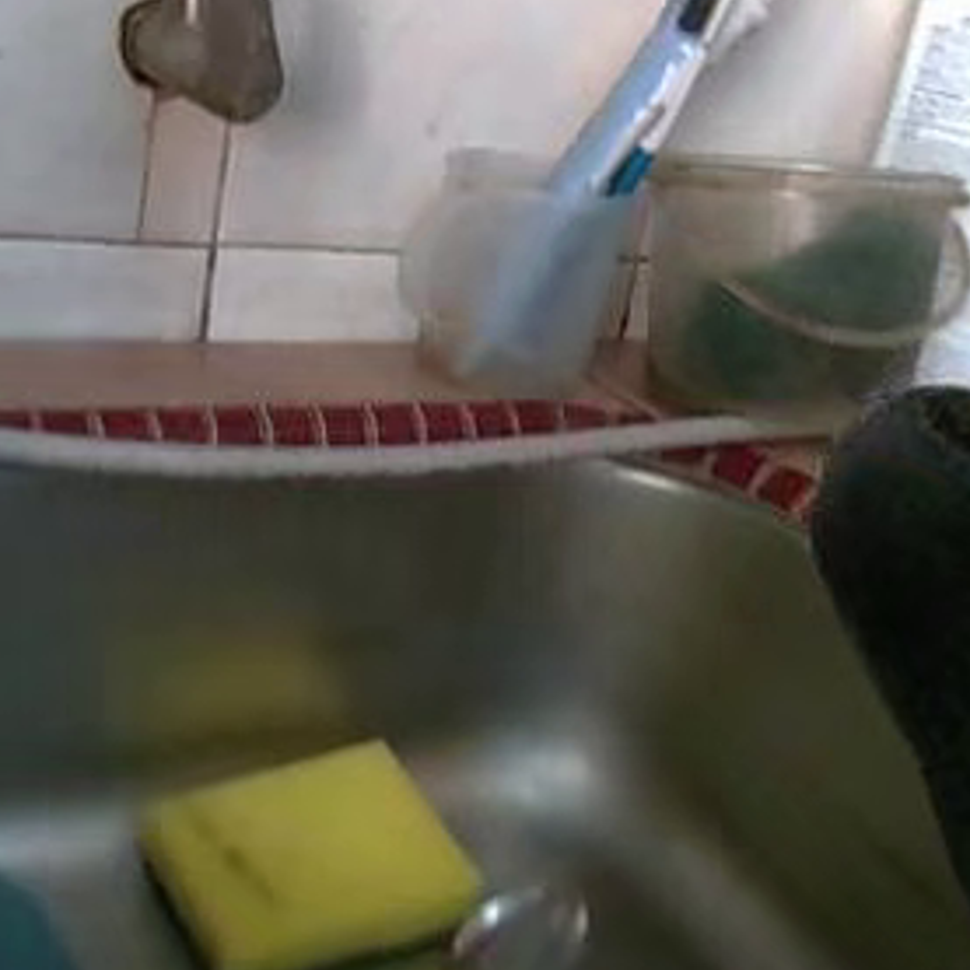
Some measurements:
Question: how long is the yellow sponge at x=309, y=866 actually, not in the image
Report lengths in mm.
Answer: 95

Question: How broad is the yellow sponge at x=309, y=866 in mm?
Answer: 64

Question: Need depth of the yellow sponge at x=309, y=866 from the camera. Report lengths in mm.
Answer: 449

